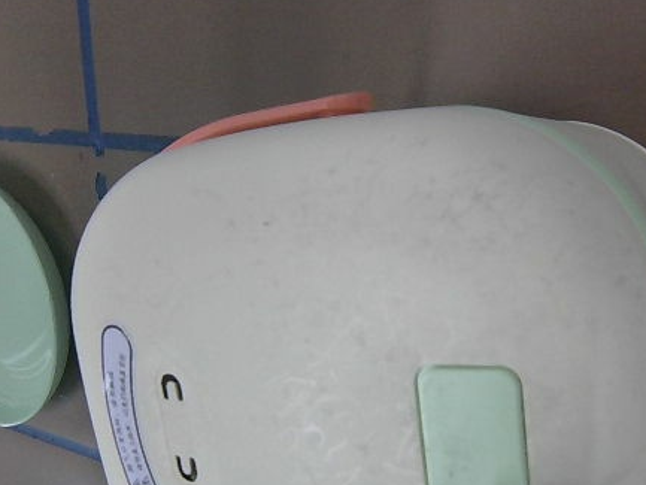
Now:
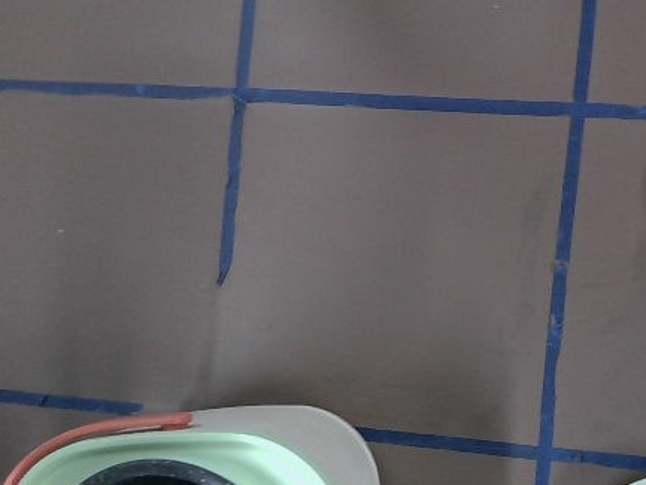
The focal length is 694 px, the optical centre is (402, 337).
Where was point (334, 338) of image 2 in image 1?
[629, 10]
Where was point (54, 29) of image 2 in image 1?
out of view
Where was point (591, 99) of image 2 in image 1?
out of view
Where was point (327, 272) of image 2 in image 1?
out of view
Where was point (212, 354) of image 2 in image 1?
[429, 61]
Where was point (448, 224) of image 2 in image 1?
out of view
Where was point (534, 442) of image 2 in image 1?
out of view
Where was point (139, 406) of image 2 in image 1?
hidden
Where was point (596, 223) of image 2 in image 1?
out of view
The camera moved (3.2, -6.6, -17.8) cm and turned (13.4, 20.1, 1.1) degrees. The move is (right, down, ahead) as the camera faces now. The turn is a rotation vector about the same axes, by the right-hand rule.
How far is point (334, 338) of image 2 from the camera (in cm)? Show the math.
In image 1: (629, 10)
Lens distortion: small
Corrected for the turn = (629, 10) rotated by (-13.4, -20.1, -1.1) degrees = (366, 201)
Disparity in y = 201 − 338 = -137 px
Pixels from centre = 201 − 337 = -136 px
Depth = (focal length × move down − pixels from centre × move ahead) / disparity = (694 × (-6.6) − (-136) × (-17.8)) / (-137) = (-4580.4 − 2420.8) / (-137) = -7001.2 / (-137) = 51.1 cm
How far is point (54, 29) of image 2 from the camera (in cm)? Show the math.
In image 1: out of view, so can't triangulate
Depth ≈ 53.5 cm
